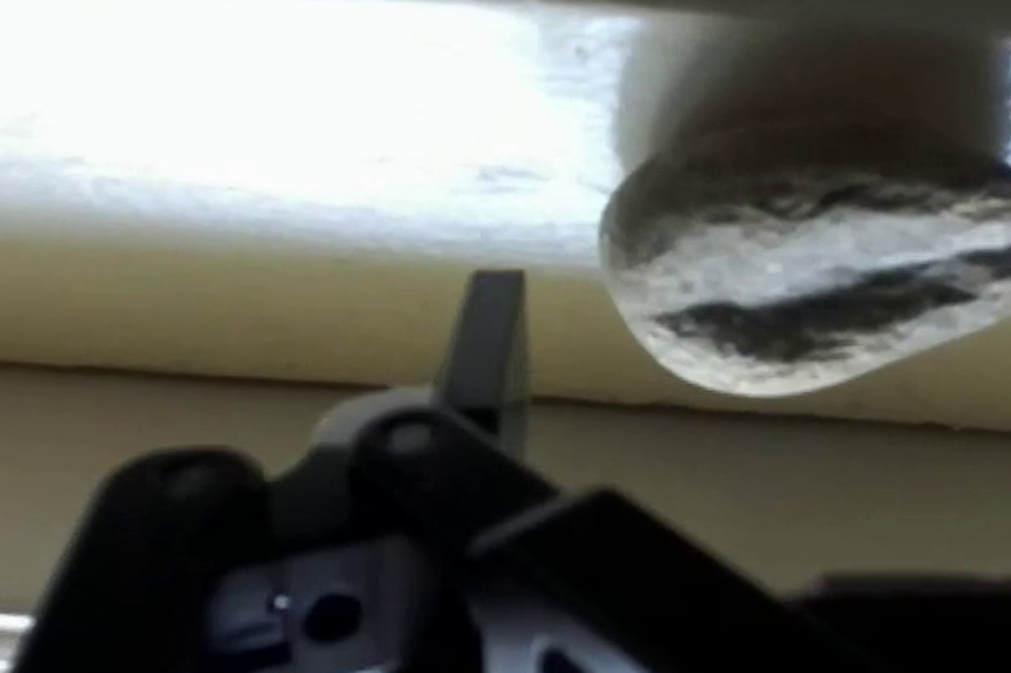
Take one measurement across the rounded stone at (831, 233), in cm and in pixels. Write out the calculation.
True size ≈ 3.5 cm
Opposite edges: (820, 125), (848, 380)
Size in pixels = √((848 - 820)² + (380 - 125)²) = 257 px
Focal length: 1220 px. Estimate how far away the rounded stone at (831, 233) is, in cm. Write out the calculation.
Depth = focal length · true size / size in pixels = 1220 · 3.5 / 257 = 16.6 cm
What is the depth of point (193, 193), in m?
0.18
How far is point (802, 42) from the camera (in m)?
0.16
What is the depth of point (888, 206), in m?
0.15
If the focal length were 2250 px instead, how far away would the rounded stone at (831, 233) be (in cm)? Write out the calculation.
Depth = focal length · true size / size in pixels = 2250 · 3.5 / 257 = 30.6 cm
